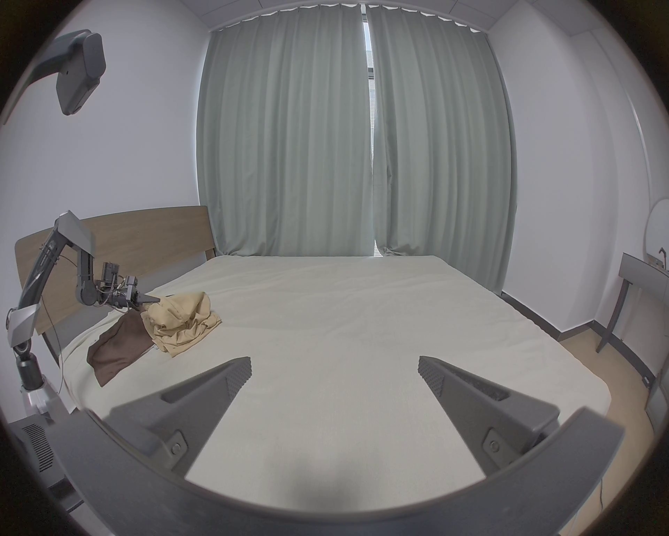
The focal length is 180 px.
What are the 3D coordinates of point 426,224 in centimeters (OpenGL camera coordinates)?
(75.0, 35.7, -135.2)

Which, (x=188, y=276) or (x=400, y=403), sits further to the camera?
(x=188, y=276)

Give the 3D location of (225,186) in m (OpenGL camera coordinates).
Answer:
(-0.934, 0.700, -1.323)

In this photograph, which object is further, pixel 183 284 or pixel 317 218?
pixel 317 218

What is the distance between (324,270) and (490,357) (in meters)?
0.913

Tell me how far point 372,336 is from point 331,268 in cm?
68.0

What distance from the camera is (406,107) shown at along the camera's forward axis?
1026 millimetres

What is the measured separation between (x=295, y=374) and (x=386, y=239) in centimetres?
125.9

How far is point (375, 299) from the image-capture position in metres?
0.753

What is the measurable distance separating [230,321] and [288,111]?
58.62 inches

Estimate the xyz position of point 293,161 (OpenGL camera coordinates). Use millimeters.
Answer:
(-315, 834, -1264)

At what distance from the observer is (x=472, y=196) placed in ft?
3.947

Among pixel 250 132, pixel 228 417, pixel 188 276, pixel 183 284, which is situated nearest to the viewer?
pixel 228 417

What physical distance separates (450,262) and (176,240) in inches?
87.46

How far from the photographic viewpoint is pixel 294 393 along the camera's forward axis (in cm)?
34.5

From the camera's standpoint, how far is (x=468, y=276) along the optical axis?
1410 millimetres

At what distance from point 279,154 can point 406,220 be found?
1.131m

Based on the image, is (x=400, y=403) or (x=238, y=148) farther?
(x=238, y=148)

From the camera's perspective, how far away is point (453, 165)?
3.806 feet

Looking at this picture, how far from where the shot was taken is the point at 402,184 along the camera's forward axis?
1235 millimetres

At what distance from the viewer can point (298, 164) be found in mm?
1258

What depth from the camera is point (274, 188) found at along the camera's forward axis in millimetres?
1369

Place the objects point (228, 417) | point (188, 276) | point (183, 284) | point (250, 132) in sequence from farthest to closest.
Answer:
1. point (250, 132)
2. point (188, 276)
3. point (183, 284)
4. point (228, 417)
